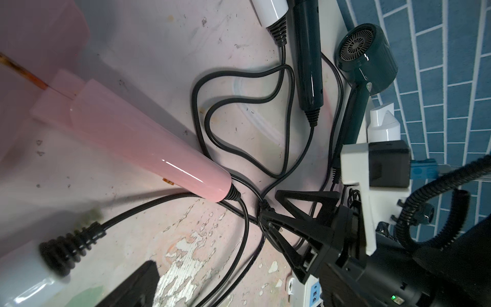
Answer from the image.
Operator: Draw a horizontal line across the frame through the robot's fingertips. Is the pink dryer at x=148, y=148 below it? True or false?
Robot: False.
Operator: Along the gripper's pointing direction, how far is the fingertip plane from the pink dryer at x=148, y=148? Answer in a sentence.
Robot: Looking down the gripper's axis, the fingertips are behind the pink dryer at x=148, y=148 by 4.9 cm.
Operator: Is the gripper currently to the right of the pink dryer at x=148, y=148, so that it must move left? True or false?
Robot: True.
